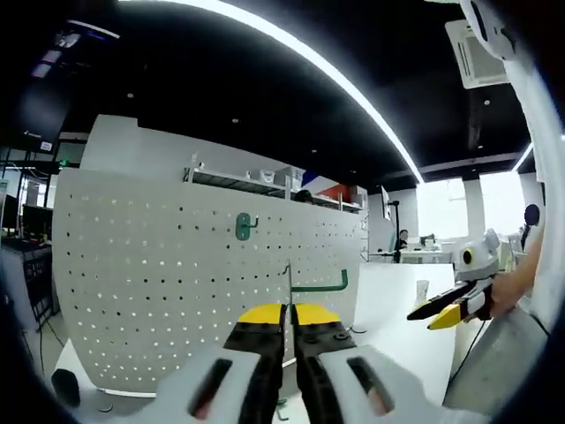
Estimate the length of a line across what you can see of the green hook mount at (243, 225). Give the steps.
Physical size: about 4.3 cm
Opposite edges: (238, 239), (249, 215)
Size in pixels = sqrt((249 - 238)^2 + (239 - 215)^2) = 26 px
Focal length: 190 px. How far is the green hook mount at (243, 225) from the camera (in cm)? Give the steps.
Distance from the camera = focal length * physical size / size in pixels = 190 * 4.3 / 26 = 31.4 cm
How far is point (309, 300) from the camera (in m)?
0.385
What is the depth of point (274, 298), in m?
0.325
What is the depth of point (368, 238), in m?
5.144
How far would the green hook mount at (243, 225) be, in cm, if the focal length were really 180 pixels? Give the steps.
Distance from the camera = focal length * physical size / size in pixels = 180 * 4.3 / 26 = 29.8 cm
